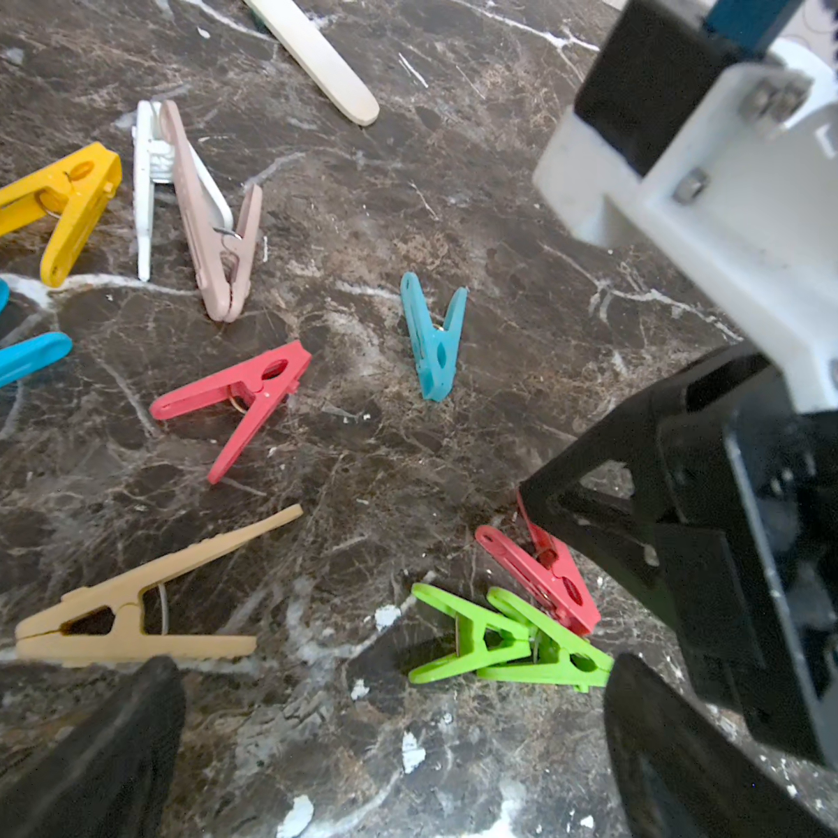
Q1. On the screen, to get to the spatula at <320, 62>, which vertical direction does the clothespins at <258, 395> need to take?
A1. up

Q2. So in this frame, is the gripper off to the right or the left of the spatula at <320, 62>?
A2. right

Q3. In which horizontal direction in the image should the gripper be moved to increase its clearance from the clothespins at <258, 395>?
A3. right

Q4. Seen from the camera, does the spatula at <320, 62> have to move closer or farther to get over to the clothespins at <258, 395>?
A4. closer

